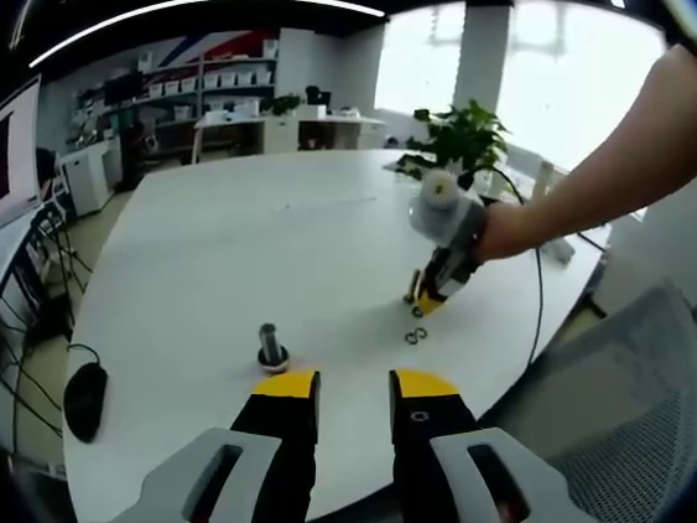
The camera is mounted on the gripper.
* **depth of the spot at (144,136):** 2.94 m.
* **Euclidean distance the spot at (358,201) to the spot at (144,136):** 4.45 m.
* **the spot at (358,201) z-depth:** 0.70 m.
* **sensor-to-spot at (285,91) distance:** 4.19 m.
* **viewer distance to the spot at (537,186):** 0.93 m.
* **distance camera to the spot at (513,60):** 1.74 m.
* **closer to viewer the spot at (448,76) vs the spot at (422,362):** The spot at (422,362).
